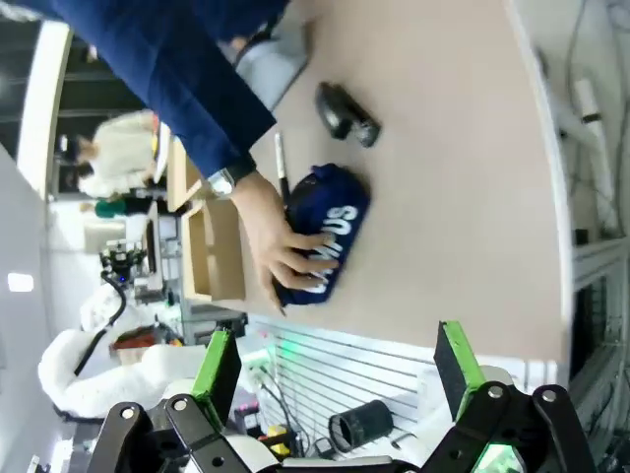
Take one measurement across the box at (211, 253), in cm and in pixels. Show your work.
Physical size ≈ 23.8 cm
Edges: (208, 199), (214, 300)
Size in the image = √((214 - 208)² + (300 - 199)²) = 101 px
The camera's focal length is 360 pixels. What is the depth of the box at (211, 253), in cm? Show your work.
Depth = focal length × physical size / size in the image = 360 × 23.8 / 101 = 84.8 cm
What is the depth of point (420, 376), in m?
0.549
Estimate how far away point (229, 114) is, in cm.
39.2
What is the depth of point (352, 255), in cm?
47.9
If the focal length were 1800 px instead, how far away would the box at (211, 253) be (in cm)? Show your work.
Depth = focal length × physical size / size in the image = 1800 × 23.8 / 101 = 424.2 cm
